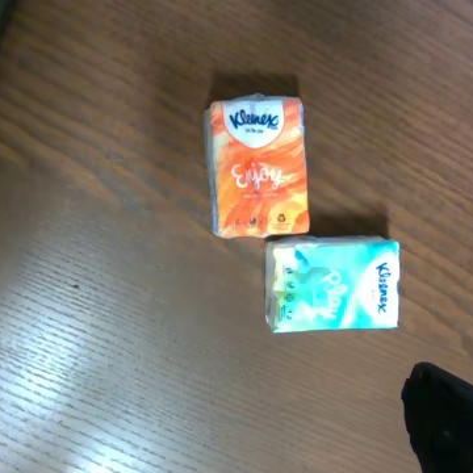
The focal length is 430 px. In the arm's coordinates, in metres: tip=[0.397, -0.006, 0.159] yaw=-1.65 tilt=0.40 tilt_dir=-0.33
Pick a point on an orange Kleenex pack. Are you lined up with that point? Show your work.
Orange Kleenex pack: pixel (255, 122)
Where the gripper would land: (158, 274)
Error right in the picture ≈ 0.050 m
Error up in the picture ≈ 0.087 m
Picture right, in the arm's axes = (cos(yaw), sin(yaw)) = (cos(-1.65), sin(-1.65)) = (-0.079, -0.997)
Picture up, in the arm's axes = (-sin(yaw), cos(yaw)) = (0.997, -0.079)
Move = error right × picture right + error up × picture up = 0.050 × (-0.079, -0.997) + 0.087 × (0.997, -0.079) = (0.083, -0.057) m
Target = tip + move = (0.397, -0.006) + (0.083, -0.057) = (0.480, -0.063) m
Length of the move = √(0.083² + (-0.057)²) = 0.101 m
Lined up (within 0.02 m)? 0.101 ≥ 0.02, so no
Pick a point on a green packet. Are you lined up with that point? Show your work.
Green packet: pixel (331, 275)
Where the gripper would land: (158, 274)
Error right in the picture ≈ 0.095 m
Error up in the picture ≈ 0.005 m
Picture right, in the arm's axes = (cos(yaw), sin(yaw)) = (cos(-1.65), sin(-1.65)) = (-0.079, -0.997)
Picture up, in the arm's axes = (-sin(yaw), cos(yaw)) = (0.997, -0.079)
Move = error right × picture right + error up × picture up = 0.095 × (-0.079, -0.997) + 0.005 × (0.997, -0.079) = (-0.003, -0.095) m
Target = tip + move = (0.397, -0.006) + (-0.003, -0.095) = (0.394, -0.101) m
Length of the move = √((-0.003)² + (-0.095)²) = 0.095 m
Lined up (within 0.02 m)? 0.095 ≥ 0.02, so no
